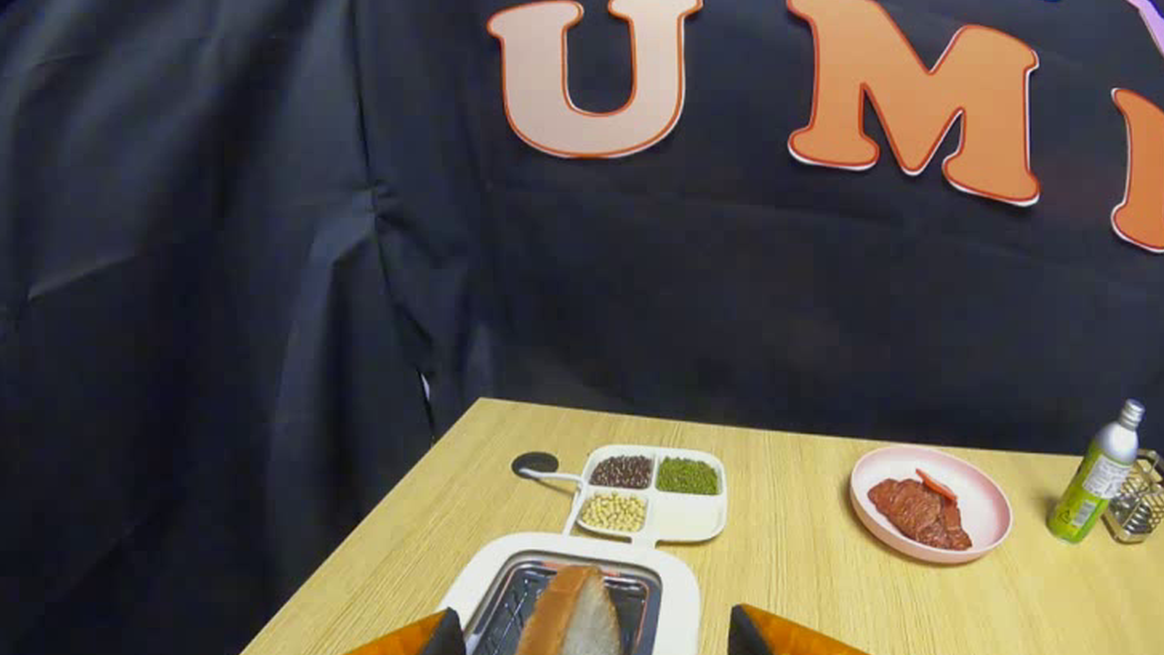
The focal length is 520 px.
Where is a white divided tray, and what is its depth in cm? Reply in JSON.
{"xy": [686, 518], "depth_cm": 49.8}
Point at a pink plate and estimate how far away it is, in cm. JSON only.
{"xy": [892, 462], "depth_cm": 56.6}
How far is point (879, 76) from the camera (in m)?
0.474
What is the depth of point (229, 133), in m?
0.505
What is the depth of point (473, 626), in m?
0.222
